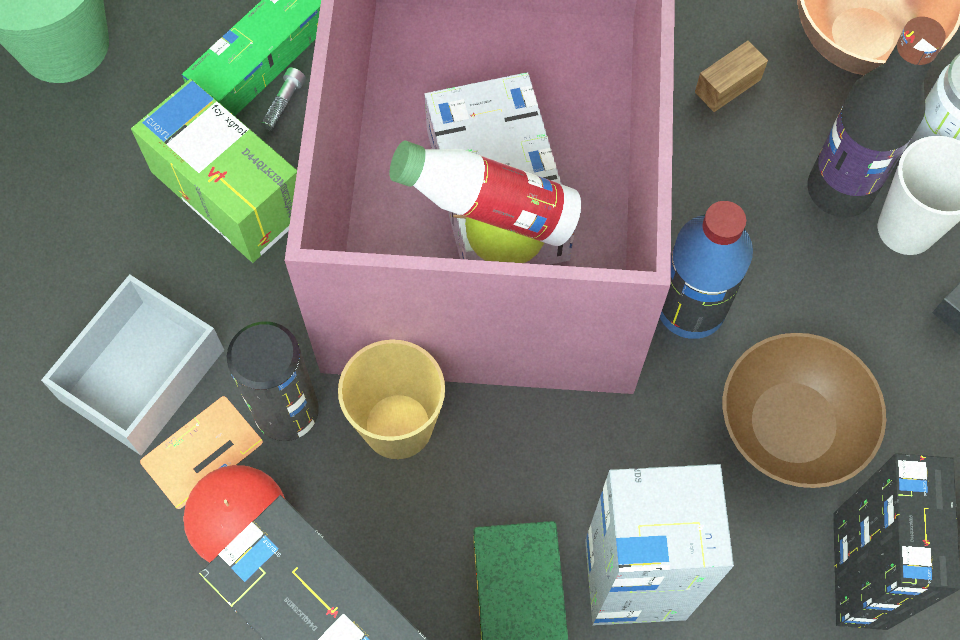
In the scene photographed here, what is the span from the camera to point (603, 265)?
43.97 inches

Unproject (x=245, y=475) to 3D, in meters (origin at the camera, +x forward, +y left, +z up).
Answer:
(0.982, 0.177, -0.117)

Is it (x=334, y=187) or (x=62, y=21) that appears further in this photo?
(x=62, y=21)

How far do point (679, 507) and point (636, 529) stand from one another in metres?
0.032

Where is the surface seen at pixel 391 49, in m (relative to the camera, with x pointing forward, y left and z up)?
(1.200, 0.082, 0.249)

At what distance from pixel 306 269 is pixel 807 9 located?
0.575 metres

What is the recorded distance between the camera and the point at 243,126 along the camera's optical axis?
1.084 metres

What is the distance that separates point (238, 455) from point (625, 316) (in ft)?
1.128

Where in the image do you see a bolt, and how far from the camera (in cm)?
(283, 96), 116.7 cm

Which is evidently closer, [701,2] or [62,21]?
[62,21]

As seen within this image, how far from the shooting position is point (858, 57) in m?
1.128

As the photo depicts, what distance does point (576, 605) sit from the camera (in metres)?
1.009

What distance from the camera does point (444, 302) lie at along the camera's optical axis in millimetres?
926

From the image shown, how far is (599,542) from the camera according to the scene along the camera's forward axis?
92.3 centimetres

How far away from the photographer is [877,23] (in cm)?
121.2

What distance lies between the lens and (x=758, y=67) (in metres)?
1.162

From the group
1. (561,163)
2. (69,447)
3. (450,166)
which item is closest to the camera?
(450,166)

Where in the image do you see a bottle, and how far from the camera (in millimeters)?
(707, 270), 983 millimeters

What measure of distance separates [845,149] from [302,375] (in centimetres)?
47.1
